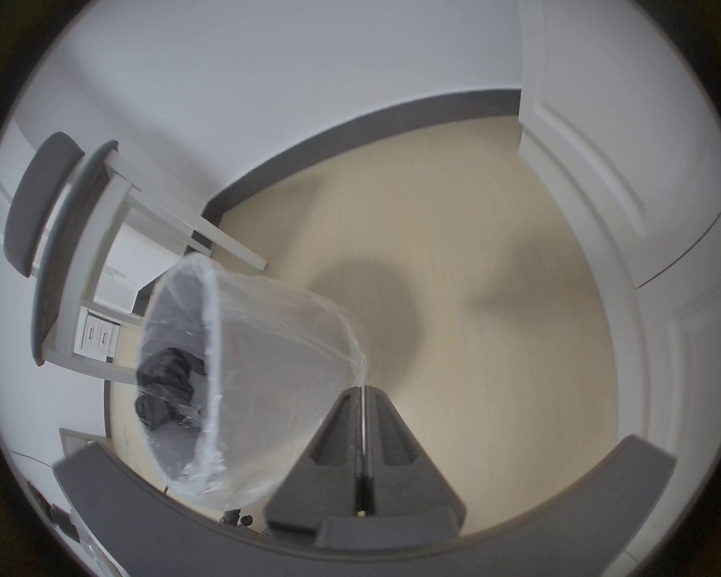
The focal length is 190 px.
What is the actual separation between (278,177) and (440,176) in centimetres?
55.6

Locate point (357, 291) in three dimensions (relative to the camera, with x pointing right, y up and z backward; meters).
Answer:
(-0.004, -0.004, -0.351)

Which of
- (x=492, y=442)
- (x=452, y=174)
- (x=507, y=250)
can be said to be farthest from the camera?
(x=452, y=174)

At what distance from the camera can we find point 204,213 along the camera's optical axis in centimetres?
64.1

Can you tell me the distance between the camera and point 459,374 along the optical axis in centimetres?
24.4

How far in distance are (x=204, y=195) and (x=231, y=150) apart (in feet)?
0.88

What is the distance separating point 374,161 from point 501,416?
61.2 centimetres

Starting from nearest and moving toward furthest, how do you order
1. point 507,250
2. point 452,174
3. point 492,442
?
1. point 492,442
2. point 507,250
3. point 452,174

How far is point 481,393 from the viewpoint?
0.733 feet

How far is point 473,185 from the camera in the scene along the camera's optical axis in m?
0.34

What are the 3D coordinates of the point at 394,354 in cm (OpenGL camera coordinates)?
(5.2, -10.0, -28.9)

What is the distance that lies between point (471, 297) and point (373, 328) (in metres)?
0.16

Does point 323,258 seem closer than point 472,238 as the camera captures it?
No

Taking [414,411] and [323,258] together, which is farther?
[323,258]

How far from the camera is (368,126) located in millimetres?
471

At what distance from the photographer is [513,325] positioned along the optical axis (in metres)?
0.24

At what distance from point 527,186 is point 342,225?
41.3 cm

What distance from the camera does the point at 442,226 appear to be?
334mm

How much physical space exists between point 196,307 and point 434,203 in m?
0.43

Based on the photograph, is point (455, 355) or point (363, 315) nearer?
point (455, 355)

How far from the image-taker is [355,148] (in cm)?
53.7

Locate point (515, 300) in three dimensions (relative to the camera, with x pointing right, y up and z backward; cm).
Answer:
(23.7, -1.7, -24.7)

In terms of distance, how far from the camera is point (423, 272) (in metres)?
0.32
